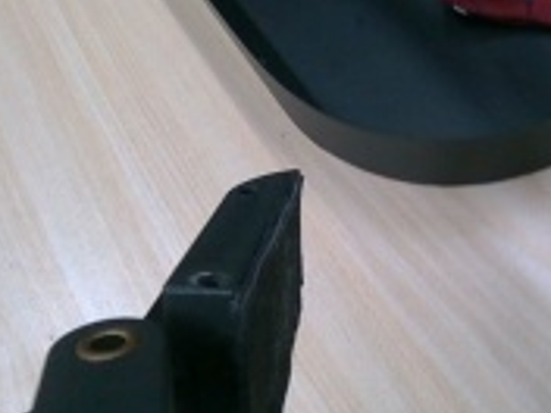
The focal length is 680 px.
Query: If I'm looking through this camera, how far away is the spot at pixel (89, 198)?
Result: 25.2cm.
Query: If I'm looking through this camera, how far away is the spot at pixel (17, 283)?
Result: 24.5cm.
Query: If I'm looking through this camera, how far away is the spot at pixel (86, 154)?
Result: 26.2cm.
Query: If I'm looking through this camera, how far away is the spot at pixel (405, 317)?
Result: 20.0cm.
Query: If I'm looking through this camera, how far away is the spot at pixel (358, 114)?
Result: 23.3cm.
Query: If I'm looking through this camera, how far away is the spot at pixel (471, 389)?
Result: 18.5cm.
